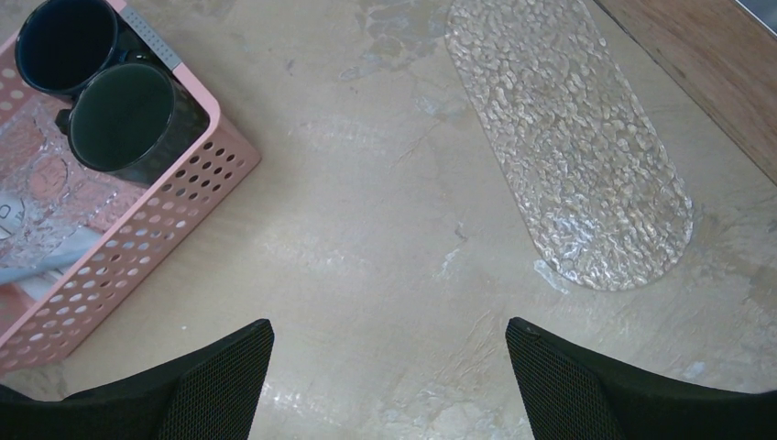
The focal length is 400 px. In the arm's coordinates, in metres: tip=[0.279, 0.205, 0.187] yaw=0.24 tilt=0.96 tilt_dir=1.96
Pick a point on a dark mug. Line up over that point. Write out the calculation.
Dark mug: pixel (136, 119)
Where the gripper would land: (435, 316)
Error right in the image ≈ -0.229 m
Error up in the image ≈ 0.156 m
Image right, in the arm's axes = (cos(yaw), sin(yaw)) = (cos(0.24), sin(0.24)) = (0.971, 0.238)
Image up, in the arm's axes = (-sin(yaw), cos(yaw)) = (-0.238, 0.971)
Move = error right × image right + error up × image up = -0.229 × (0.971, 0.238) + 0.156 × (-0.238, 0.971) = (-0.259, 0.097) m
Goal = tip + move = (0.279, 0.205) + (-0.259, 0.097) = (0.020, 0.302) m
Length of the move = √((-0.259)² + 0.097²) = 0.277 m
Lined up before moving (within 0.02 m)? 0.277 ≥ 0.02, so no
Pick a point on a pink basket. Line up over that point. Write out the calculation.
Pink basket: pixel (44, 335)
Where the gripper would land: (435, 316)
Error right in the image ≈ -0.309 m
Error up in the image ≈ -0.013 m
Image right, in the arm's axes = (cos(yaw), sin(yaw)) = (cos(0.24), sin(0.24)) = (0.971, 0.238)
Image up, in the arm's axes = (-sin(yaw), cos(yaw)) = (-0.238, 0.971)
Move = error right × image right + error up × image up = -0.309 × (0.971, 0.238) + (-0.013) × (-0.238, 0.971) = (-0.297, -0.086) m
Goal = tip + move = (0.279, 0.205) + (-0.297, -0.086) = (-0.018, 0.119) m
Length of the move = √((-0.297)² + (-0.086)²) = 0.309 m
Lined up before moving (within 0.02 m)? 0.309 ≥ 0.02, so no
